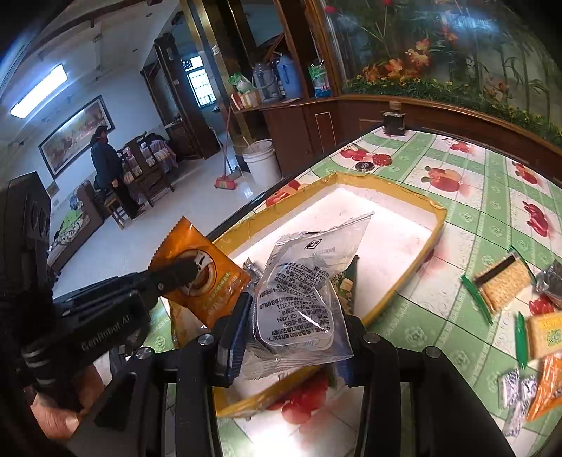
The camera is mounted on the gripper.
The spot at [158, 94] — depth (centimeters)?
Approx. 298.8 cm.
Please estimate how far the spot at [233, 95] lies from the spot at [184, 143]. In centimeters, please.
Approx. 233.9 cm.
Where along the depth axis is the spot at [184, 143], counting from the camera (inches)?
Approx. 133.7 in.
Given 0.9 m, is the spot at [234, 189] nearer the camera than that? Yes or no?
No.
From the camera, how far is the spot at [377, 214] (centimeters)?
Approx. 27.3 cm.
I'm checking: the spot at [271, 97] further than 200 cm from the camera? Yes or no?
No.
